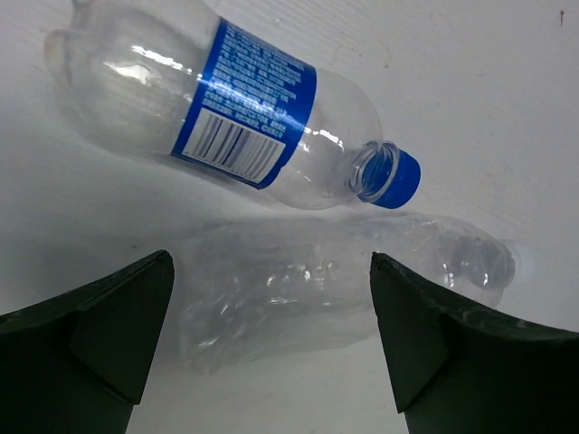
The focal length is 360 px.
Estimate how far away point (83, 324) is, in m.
0.085
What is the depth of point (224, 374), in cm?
20.8
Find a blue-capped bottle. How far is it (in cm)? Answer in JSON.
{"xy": [212, 97], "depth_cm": 12.0}
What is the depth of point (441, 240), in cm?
23.9
